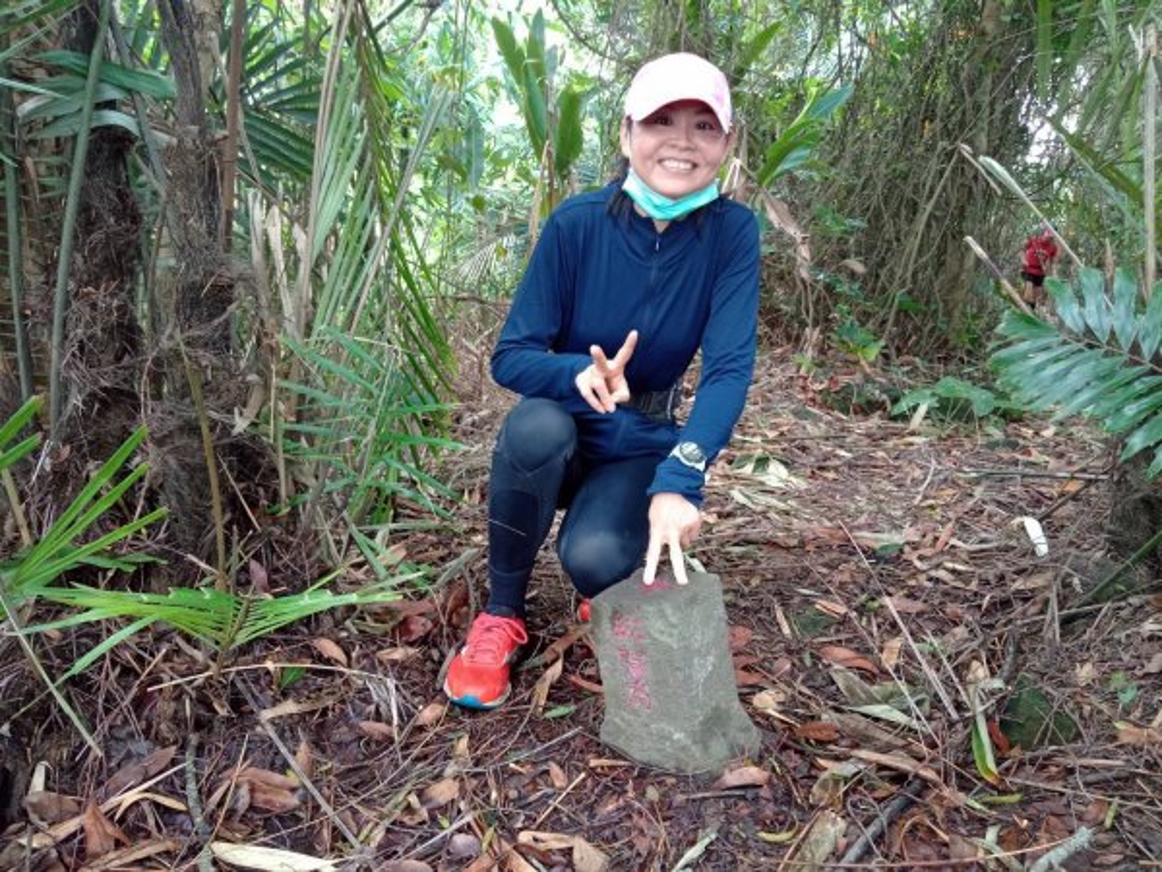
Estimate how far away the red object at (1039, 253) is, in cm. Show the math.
Edge pixels: (1040, 232), (1040, 275)
Physical size across the line of sight ~ 17.9 cm
Size in the image = 275 - 232 = 43 px
Focal length ~ 840 px
Distance from the camera = focal length * physical size / size in the image = 840 * 17.9 / 43 = 349.7 cm
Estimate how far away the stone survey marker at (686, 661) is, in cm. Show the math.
Edge pixels: (691, 570), (690, 776)
Physical size across the line of sight ~ 31.0 cm
Size in the image = sqrt((691 - 690)**2 + (776 - 570)**2) = 206 px
Distance from the camera = focal length * physical size / size in the image = 840 * 31.0 / 206 = 126.4 cm
